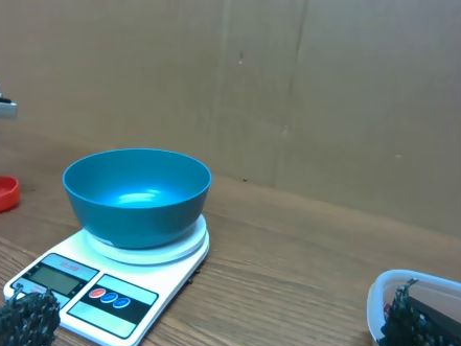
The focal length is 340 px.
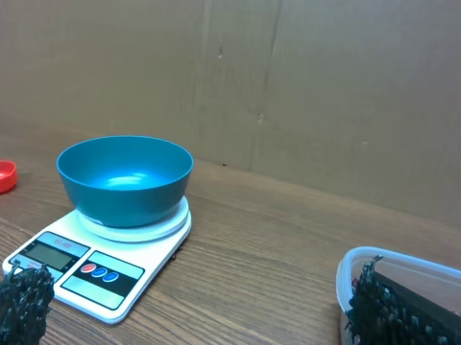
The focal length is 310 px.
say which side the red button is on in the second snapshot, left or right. Left.
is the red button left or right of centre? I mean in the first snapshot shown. Left.
